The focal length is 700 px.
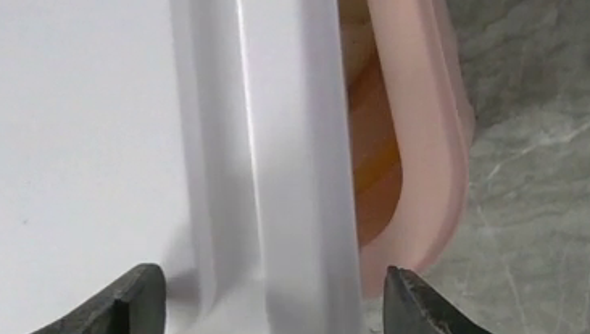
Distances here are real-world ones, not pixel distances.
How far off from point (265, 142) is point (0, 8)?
0.229 feet

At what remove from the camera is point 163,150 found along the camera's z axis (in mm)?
156

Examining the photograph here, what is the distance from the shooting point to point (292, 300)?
149 millimetres

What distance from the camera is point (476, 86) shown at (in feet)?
0.963

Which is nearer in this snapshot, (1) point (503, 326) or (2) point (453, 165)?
(2) point (453, 165)

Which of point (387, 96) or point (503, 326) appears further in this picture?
point (503, 326)

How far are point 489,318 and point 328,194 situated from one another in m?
0.182

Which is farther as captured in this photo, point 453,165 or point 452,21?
point 452,21

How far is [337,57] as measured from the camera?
0.148 metres

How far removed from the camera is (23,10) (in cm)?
16.0

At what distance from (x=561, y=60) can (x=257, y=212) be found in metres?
0.178

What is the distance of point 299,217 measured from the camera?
0.481ft

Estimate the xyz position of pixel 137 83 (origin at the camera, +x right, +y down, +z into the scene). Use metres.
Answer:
(-0.035, -0.018, 0.156)

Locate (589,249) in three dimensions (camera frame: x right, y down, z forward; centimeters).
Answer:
(11.8, 3.3, 27.9)

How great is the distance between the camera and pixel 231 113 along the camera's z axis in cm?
15.1

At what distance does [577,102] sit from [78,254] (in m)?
0.204

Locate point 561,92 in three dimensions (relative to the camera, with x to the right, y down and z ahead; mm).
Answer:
(106, -29, 278)

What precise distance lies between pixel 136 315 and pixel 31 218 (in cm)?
5.7

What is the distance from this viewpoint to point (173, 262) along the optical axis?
15.7 centimetres

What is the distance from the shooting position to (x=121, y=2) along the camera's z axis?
0.155 m

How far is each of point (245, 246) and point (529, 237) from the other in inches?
6.83
